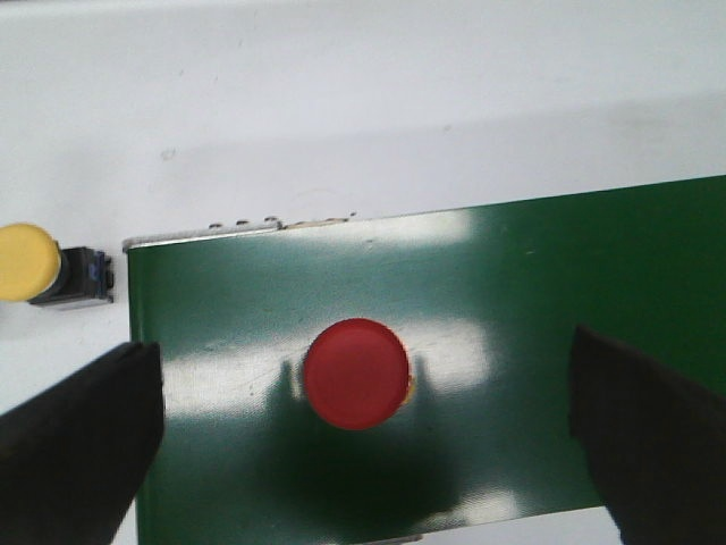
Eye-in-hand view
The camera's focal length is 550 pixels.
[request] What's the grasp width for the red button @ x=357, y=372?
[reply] 3.5 cm
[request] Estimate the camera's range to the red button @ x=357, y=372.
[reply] 18.2 cm
